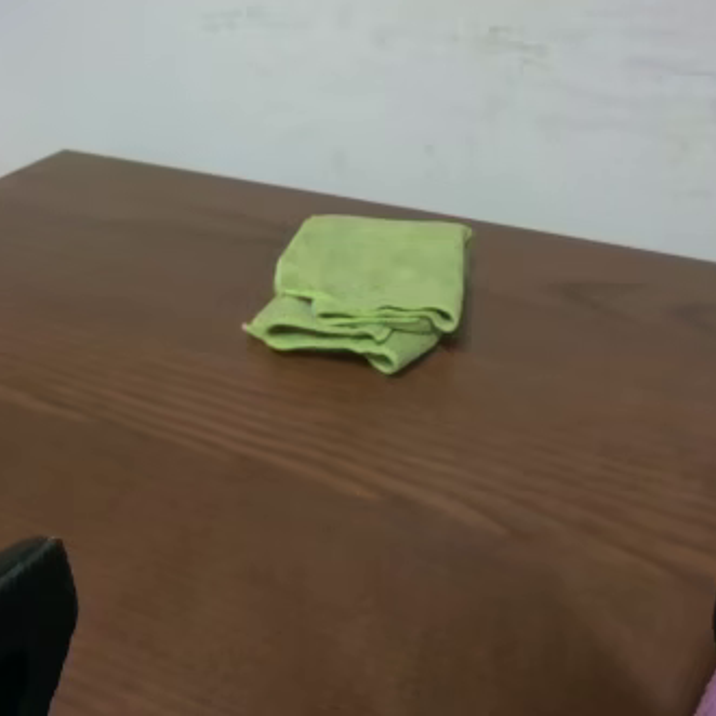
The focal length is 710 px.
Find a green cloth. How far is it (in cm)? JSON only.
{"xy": [373, 271], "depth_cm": 45.3}
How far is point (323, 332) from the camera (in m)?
0.419
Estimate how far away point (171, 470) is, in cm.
34.5
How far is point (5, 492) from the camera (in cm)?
32.7
